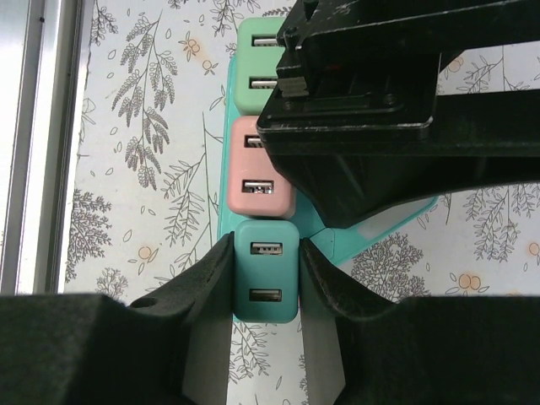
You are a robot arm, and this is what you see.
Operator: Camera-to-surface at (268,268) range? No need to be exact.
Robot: 13 cm
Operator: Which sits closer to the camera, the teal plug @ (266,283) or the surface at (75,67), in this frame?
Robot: the teal plug @ (266,283)
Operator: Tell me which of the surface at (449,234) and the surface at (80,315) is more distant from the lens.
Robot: the surface at (449,234)
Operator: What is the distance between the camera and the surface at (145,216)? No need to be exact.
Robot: 20 cm
